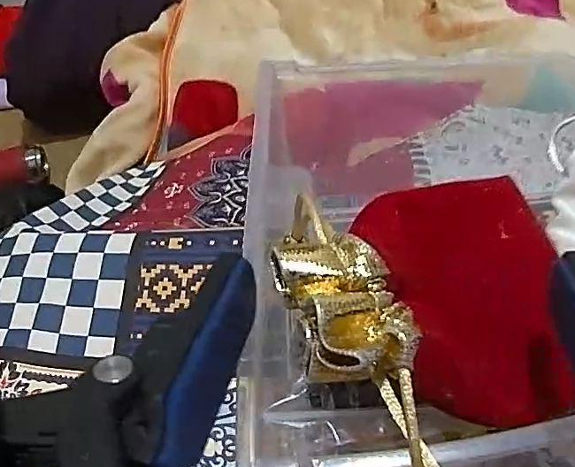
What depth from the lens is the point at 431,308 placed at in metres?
0.128

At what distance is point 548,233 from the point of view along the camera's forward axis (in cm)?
15.7

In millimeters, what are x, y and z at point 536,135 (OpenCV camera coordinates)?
(114, -43, 229)

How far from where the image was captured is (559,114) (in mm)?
222

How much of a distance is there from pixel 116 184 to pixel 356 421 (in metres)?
0.308

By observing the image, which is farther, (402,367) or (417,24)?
(417,24)

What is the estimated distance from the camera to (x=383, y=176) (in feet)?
0.826

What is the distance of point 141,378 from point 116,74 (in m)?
0.578

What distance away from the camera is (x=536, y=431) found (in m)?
0.113

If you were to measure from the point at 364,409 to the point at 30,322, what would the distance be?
0.177 meters

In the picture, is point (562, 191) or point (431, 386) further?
point (562, 191)

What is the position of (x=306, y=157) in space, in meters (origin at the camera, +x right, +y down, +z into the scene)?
(0.009, -0.035, 0.248)

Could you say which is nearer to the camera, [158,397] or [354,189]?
[158,397]

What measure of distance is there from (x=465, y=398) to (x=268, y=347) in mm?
50

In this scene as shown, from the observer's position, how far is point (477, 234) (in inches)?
5.73

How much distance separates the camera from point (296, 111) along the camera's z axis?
228 millimetres

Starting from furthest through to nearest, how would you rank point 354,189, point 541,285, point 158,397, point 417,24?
point 417,24 > point 354,189 > point 541,285 > point 158,397

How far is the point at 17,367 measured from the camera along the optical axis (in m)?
0.221

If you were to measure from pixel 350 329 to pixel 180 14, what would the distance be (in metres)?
0.635

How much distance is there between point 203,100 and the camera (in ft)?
1.834

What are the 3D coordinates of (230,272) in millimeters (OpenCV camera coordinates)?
(-12, 8, 109)

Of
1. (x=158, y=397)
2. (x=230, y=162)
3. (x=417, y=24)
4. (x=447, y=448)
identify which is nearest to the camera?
(x=158, y=397)

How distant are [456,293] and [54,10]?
28.71 inches
